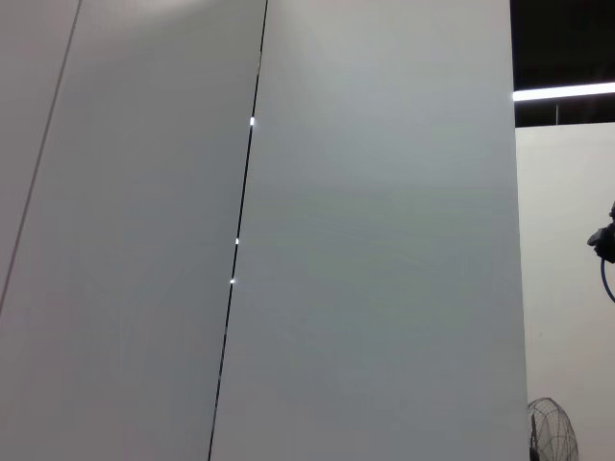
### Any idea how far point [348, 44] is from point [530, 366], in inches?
77

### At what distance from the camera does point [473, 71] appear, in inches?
36

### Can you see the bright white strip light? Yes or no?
yes

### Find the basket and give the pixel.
not in this picture

